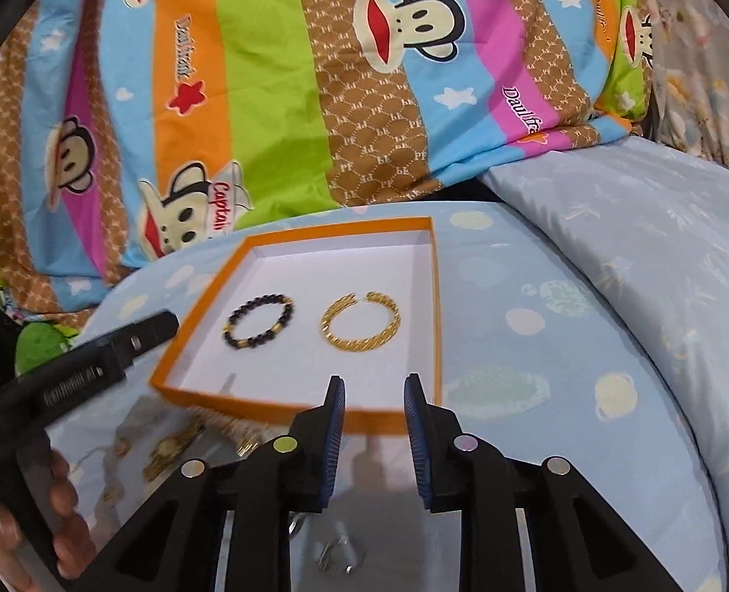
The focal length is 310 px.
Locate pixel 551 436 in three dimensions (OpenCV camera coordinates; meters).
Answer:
(0.106, 0.079, 0.138)

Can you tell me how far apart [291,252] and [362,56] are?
1.118ft

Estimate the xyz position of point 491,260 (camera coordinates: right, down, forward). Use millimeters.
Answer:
(119, -34, 270)

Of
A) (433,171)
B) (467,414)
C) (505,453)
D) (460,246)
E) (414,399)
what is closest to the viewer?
(414,399)

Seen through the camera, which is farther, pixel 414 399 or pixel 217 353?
pixel 217 353

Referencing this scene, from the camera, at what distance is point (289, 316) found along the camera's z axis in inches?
10.06

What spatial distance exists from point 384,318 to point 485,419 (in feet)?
0.36

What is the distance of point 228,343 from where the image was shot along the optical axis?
0.24 metres

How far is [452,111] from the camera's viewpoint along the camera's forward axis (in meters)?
0.38

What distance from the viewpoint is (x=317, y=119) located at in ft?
1.31

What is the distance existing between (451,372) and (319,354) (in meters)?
0.10

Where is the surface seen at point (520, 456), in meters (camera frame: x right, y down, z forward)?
(0.085, 0.086, 0.135)

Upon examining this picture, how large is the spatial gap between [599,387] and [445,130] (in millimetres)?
373

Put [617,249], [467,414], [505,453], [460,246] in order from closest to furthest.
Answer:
[505,453], [467,414], [617,249], [460,246]

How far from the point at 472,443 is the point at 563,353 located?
0.506ft

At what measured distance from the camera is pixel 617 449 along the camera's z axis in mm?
116

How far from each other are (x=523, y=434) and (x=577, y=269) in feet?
0.59

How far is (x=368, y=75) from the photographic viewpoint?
0.40 m

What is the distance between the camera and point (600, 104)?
461mm

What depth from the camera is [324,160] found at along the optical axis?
0.41 m

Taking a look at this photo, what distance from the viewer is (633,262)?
0.18 m

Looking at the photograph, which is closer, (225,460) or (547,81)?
(225,460)

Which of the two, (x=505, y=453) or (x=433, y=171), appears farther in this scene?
(x=433, y=171)
